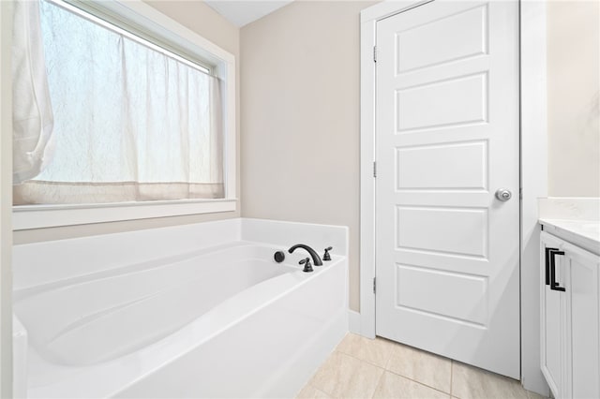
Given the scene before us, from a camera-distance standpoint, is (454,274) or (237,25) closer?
(454,274)

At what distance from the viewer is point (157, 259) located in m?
1.66

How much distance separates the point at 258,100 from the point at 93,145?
1.25 m

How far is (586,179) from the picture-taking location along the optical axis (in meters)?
1.20

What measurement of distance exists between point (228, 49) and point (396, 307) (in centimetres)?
243

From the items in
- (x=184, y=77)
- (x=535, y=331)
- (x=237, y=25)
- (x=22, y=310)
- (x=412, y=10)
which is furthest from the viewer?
(x=237, y=25)

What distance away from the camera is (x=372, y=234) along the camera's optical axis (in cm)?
171

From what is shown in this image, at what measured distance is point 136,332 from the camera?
4.23 ft

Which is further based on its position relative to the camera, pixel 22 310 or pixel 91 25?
pixel 91 25

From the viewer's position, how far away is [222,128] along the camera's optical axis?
225 centimetres

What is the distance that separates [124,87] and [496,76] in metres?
2.12

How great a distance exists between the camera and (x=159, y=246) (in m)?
1.71

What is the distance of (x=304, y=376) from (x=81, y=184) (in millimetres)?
1565

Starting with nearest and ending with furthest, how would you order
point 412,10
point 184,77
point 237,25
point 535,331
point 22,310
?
1. point 22,310
2. point 535,331
3. point 412,10
4. point 184,77
5. point 237,25

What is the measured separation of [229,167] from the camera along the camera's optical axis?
2256 mm

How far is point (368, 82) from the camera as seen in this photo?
1.70 m

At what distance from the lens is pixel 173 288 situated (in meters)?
1.52

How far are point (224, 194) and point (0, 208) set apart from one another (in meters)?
1.96

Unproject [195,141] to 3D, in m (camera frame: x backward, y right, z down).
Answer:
(-2.02, -0.82, -0.45)

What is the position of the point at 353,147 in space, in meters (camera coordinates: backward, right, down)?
(-1.77, 0.37, -0.36)

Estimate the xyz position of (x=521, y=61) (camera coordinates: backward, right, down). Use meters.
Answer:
(-1.29, 1.11, -0.69)

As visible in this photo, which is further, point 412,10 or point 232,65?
point 232,65

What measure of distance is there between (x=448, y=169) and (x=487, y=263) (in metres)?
0.55
